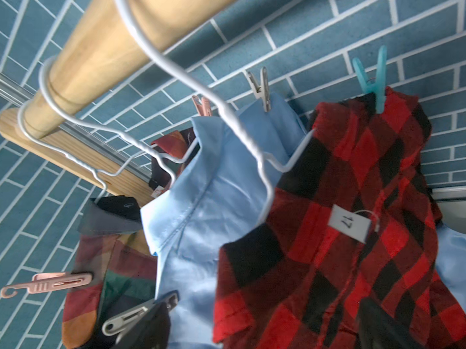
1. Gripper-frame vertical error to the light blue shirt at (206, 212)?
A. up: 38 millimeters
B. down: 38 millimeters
B.
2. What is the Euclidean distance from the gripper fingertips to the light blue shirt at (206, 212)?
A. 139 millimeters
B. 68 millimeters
A.
